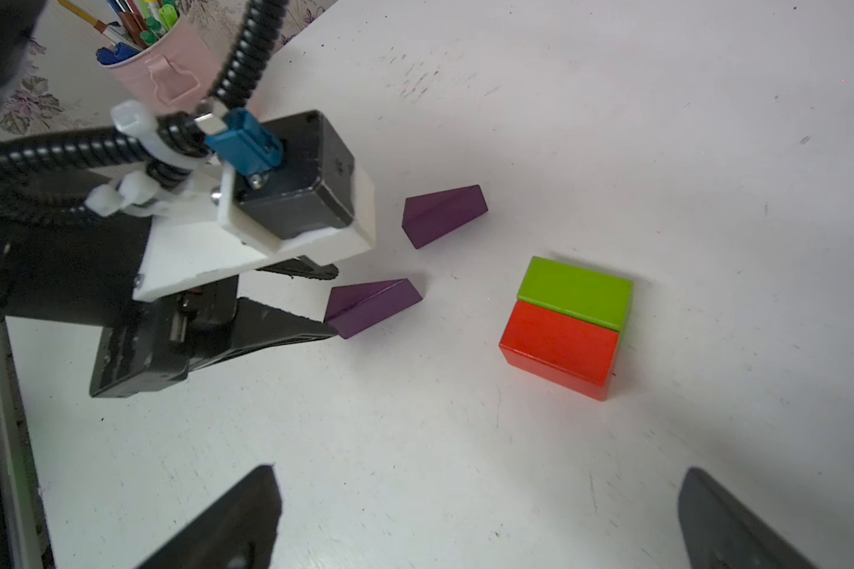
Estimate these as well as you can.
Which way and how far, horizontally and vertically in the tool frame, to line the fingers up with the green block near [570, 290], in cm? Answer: Right 5.9 cm, then down 3.1 cm.
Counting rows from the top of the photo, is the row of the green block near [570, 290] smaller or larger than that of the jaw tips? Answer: Smaller.
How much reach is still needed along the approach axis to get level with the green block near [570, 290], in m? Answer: Around 0.141 m.
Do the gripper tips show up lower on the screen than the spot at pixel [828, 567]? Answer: No.
